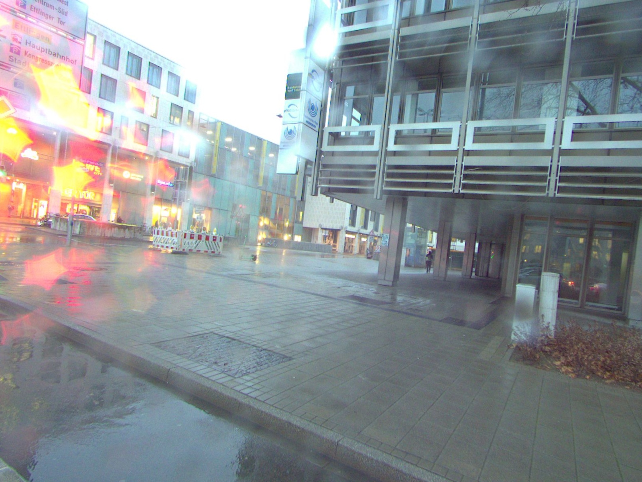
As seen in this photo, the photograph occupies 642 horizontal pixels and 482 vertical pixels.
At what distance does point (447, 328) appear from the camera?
764cm

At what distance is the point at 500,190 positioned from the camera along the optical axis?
1189 cm

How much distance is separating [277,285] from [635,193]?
9.92 meters

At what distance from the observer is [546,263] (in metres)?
13.7

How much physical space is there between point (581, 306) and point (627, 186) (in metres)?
5.37

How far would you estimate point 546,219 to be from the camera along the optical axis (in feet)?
45.9

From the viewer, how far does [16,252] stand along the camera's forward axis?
13.1 metres

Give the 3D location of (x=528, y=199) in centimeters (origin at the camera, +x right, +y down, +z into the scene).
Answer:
(615, -119, 1147)

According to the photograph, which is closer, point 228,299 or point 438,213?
point 228,299

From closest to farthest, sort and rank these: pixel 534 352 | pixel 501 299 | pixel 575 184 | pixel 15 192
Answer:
pixel 534 352, pixel 575 184, pixel 501 299, pixel 15 192

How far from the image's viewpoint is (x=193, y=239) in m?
19.9

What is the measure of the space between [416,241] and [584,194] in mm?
32743

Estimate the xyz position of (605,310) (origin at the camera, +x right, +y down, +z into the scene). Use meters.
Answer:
(9.65, 2.27, 12.89)

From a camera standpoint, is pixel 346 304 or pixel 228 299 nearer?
pixel 228 299

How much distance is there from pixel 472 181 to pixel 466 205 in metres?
2.73

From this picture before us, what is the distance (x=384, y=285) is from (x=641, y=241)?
24.9 feet

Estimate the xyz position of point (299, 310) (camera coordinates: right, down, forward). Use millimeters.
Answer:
(-423, 1322, 7814)

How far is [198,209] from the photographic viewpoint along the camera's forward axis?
2225 centimetres

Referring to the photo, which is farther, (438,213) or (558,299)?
(438,213)

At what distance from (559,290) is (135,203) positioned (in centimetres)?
5348

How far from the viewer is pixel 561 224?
45.5 feet

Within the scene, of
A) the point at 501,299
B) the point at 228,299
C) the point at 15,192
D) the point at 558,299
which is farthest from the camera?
the point at 15,192

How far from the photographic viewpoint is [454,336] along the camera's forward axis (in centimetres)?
699
